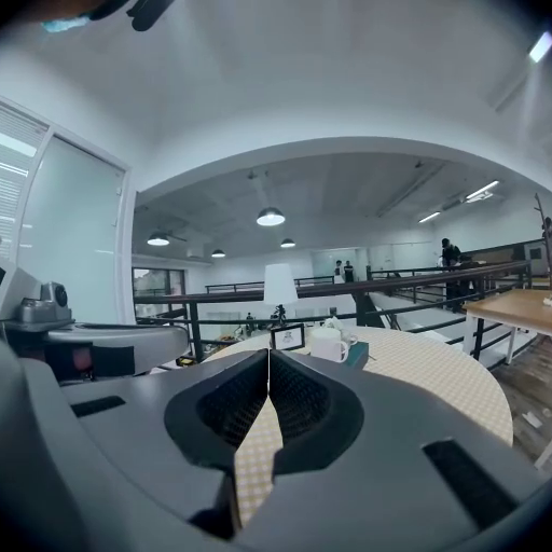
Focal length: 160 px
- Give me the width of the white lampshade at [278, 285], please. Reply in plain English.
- My estimate is 0.129 meters.
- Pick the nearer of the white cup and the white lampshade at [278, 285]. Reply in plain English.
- Should be the white cup.
